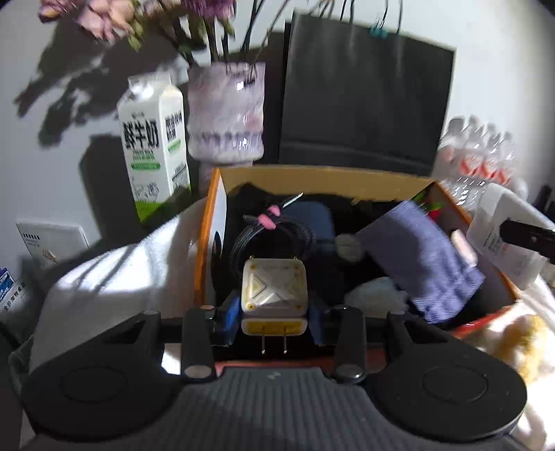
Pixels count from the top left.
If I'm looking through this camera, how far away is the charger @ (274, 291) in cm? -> 13.1
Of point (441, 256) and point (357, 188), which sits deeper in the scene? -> point (357, 188)
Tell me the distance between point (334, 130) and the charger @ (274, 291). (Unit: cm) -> 29.2
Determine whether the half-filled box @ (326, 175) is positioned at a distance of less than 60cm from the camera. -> Yes
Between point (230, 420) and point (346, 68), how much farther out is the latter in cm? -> 25.7
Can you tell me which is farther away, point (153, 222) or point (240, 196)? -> point (153, 222)
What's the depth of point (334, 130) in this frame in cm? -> 34.7
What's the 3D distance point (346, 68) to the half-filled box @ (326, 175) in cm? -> 16.1
